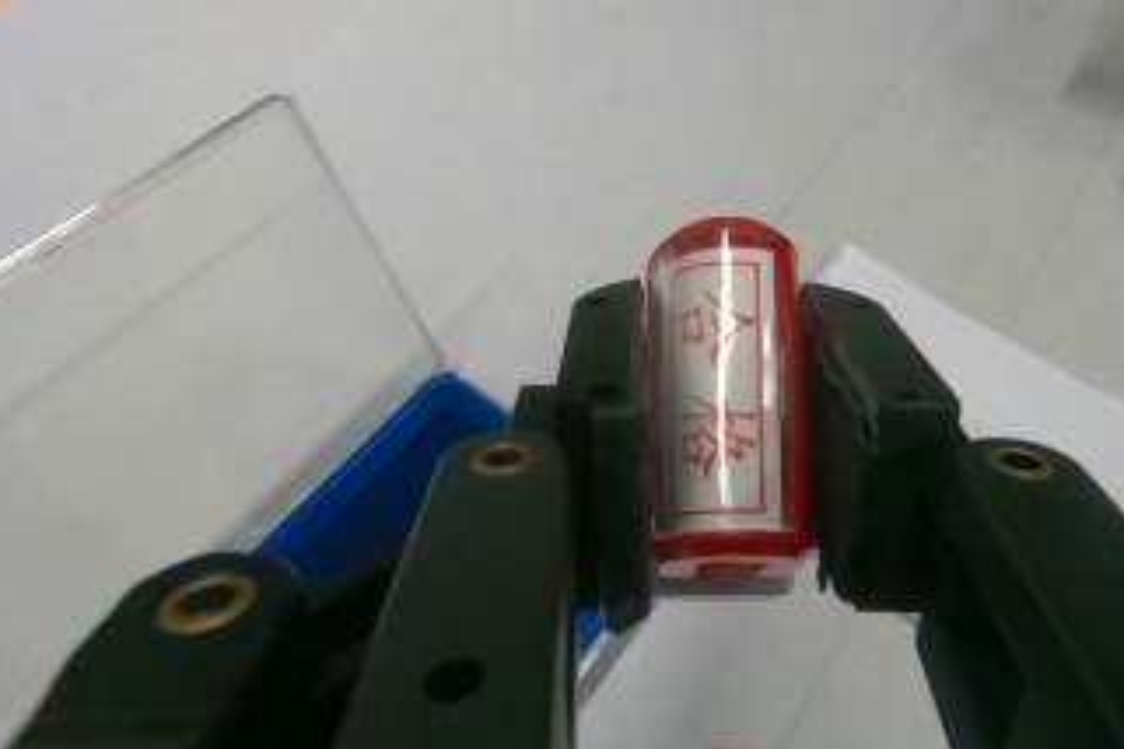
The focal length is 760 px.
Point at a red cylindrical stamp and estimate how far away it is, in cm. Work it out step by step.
Pixel: (726, 393)
Edges: (719, 218), (733, 578)
Size in pixels = √((733 − 719)² + (578 − 218)²) = 360 px
True size ≈ 4.9 cm
Depth = focal length × true size / size in pixels = 760 × 4.9 / 360 = 10.3 cm
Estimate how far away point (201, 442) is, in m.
0.219
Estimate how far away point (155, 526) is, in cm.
20.6
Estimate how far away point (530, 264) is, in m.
0.263
